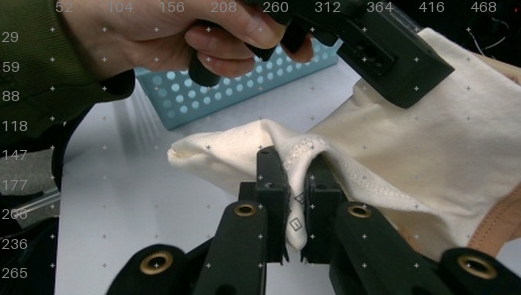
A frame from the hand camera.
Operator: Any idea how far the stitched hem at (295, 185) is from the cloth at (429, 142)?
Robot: 51 mm
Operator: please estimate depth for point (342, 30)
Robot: 108 mm
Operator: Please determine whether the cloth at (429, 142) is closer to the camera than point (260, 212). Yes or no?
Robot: no
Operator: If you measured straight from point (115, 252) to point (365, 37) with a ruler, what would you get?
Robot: 241 mm
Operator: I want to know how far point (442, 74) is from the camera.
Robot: 82 mm
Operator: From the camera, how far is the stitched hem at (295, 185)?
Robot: 83 mm
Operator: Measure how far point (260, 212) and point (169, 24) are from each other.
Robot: 133 mm
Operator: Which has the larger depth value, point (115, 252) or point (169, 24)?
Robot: point (115, 252)
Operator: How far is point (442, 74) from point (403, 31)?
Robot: 19 mm
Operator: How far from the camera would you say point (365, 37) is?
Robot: 105 mm
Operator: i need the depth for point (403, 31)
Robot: 88 mm
